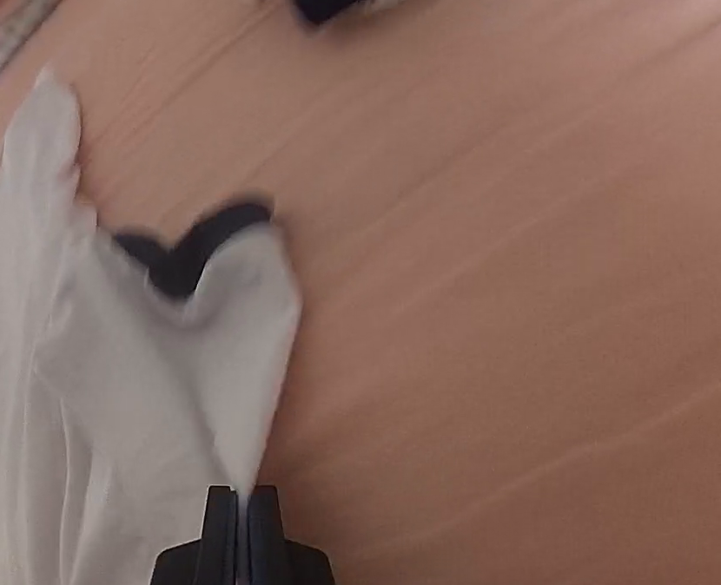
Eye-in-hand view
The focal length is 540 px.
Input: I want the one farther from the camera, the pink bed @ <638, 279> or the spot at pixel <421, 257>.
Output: the spot at pixel <421, 257>
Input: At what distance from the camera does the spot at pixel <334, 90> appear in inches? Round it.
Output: 7 inches
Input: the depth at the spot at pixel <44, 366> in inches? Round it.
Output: 6 inches
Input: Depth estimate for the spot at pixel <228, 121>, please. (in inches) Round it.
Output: 8 inches
